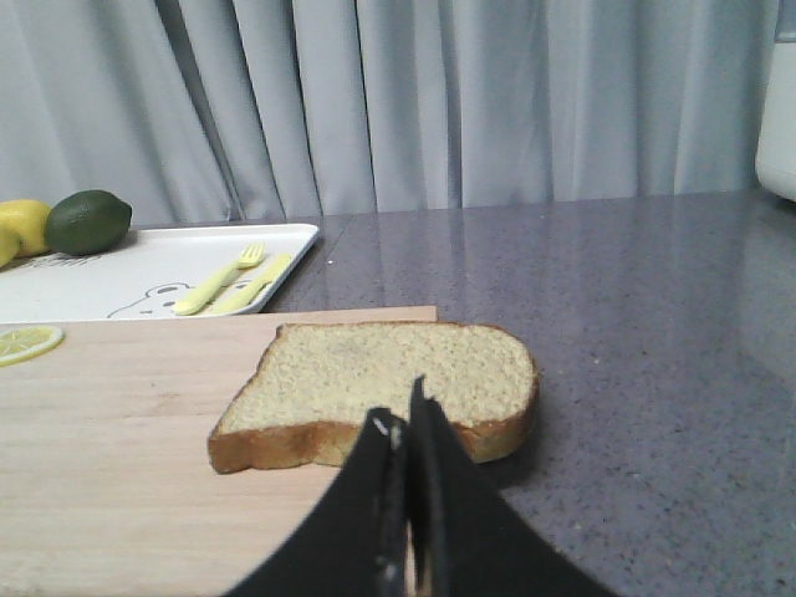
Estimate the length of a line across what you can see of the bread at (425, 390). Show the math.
Real span: about 14.1 cm
Endpoints: (233, 399), (538, 386)
Apparent span = sqrt((538 - 233)^2 + (399 - 386)^2) = 305 px
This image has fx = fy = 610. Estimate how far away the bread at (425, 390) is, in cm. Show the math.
Distance = focal length * real span / apparent span = 610 * 14.1 / 305 = 28.2 cm
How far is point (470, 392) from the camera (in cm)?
27.6
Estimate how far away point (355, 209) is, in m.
0.781
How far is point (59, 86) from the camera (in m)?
0.739
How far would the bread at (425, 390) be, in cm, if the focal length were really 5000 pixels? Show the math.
Distance = focal length * real span / apparent span = 5000 * 14.1 / 305 = 231.1 cm
